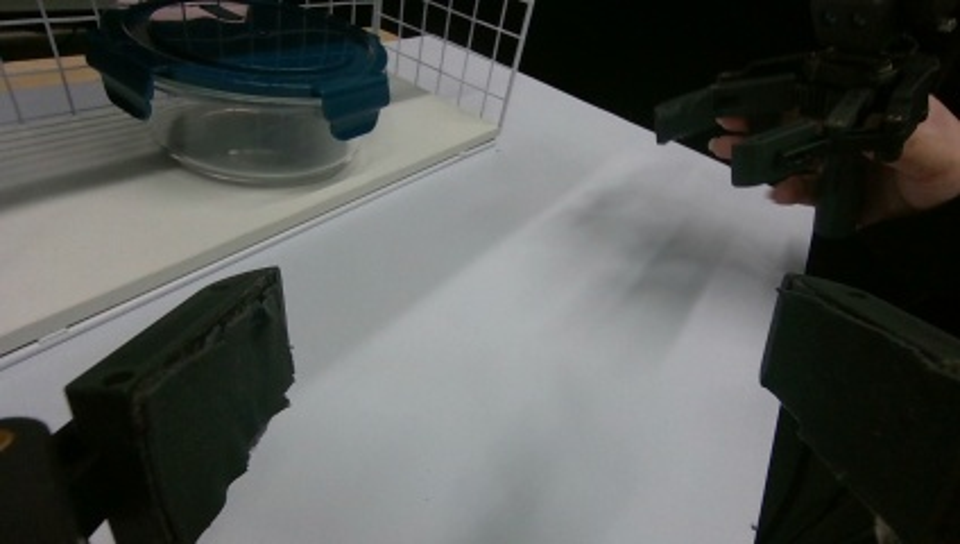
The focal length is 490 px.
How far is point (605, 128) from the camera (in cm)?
53.0
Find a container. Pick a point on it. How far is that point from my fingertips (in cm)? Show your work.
Where the fingertips would meet: pixel (524, 300), depth ≈ 11.2 cm
Container: pixel (261, 69), depth ≈ 24.5 cm
Forward = object depth - fingertip depth = 24.5 - 11.2 = 13.3 cm
Right of the fingertips ≈ -11.9 cm
Down from the fingertips ≈ -10.8 cm
Straight-line distance = √(forward² + right² + down²) = √(13.3² + (-11.9)² + (-10.8)²) = 20.9 cm
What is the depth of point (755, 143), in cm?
23.2
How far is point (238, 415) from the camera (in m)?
0.077
